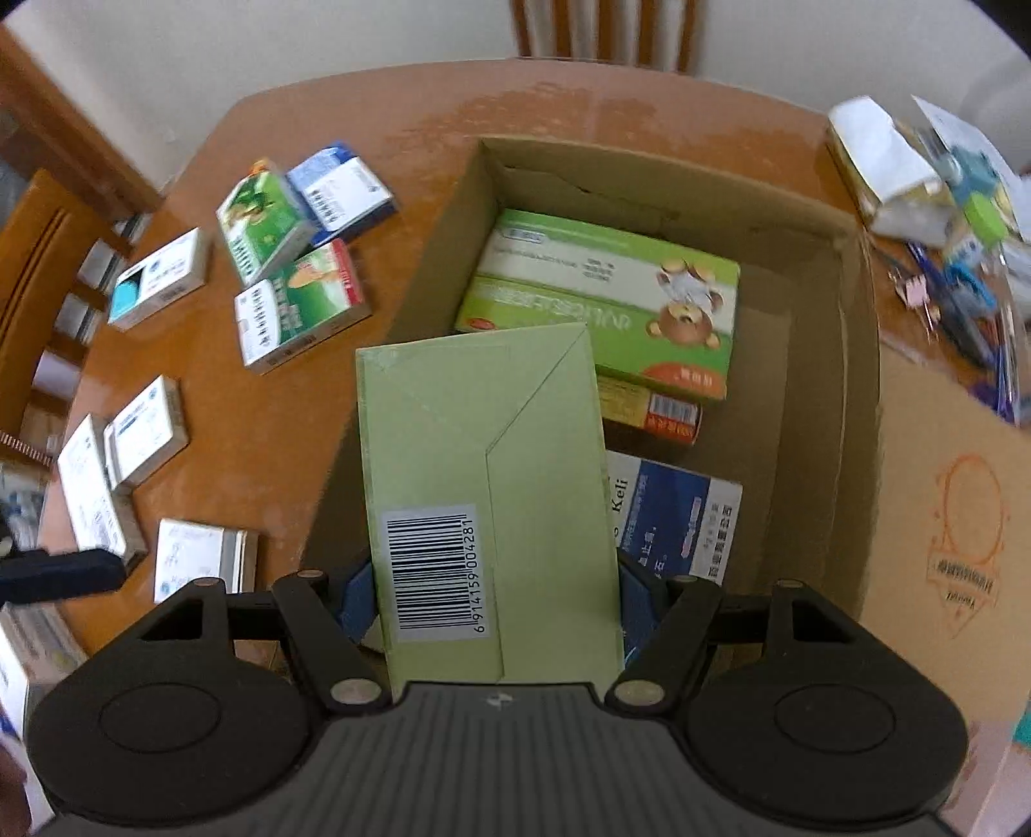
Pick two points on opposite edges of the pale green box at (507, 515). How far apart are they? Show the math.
Physical size ≈ 5.8 cm
Endpoints: (368, 529), (610, 505)
Size in the image = √((610 - 368)² + (529 - 505)²) = 243 px
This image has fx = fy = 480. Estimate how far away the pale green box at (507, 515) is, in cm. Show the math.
Distance = focal length × physical size / size in the image = 480 × 5.8 / 243 = 11.5 cm
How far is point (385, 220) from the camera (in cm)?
34.5
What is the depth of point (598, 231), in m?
0.258
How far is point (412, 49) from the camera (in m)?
0.837
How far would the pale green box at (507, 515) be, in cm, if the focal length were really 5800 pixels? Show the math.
Distance = focal length × physical size / size in the image = 5800 × 5.8 / 243 = 138.4 cm
